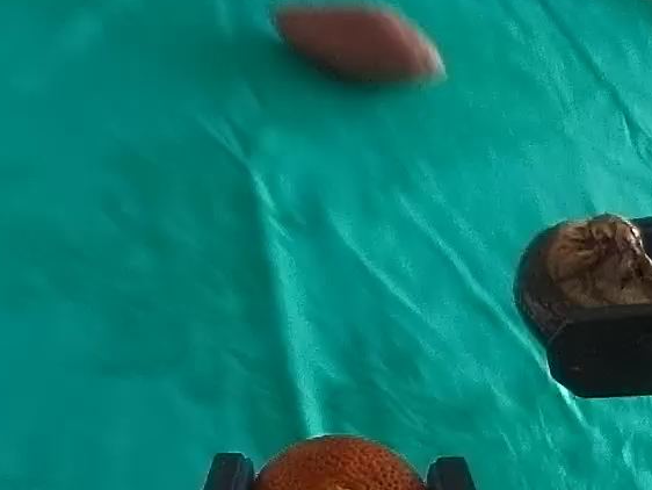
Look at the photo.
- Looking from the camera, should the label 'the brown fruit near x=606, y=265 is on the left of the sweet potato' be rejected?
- yes
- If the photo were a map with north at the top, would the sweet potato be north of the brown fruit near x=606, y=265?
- yes
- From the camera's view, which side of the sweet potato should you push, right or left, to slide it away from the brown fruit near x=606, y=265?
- right
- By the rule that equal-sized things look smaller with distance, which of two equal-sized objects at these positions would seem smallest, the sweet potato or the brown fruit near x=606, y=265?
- the sweet potato
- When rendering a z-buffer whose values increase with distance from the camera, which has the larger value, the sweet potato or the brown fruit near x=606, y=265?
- the sweet potato
